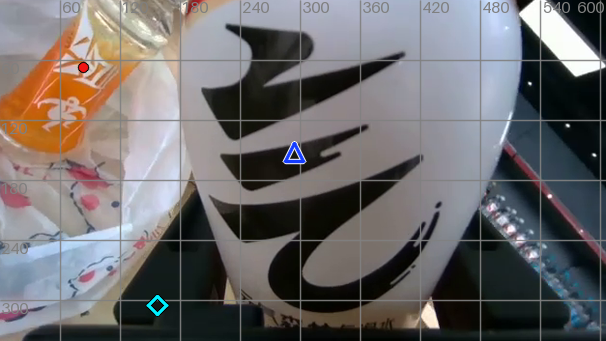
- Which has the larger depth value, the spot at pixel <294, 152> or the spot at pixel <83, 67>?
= spot at pixel <83, 67>
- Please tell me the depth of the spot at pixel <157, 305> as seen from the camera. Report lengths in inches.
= 2.5
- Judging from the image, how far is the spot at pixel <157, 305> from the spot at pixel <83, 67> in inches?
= 8.9
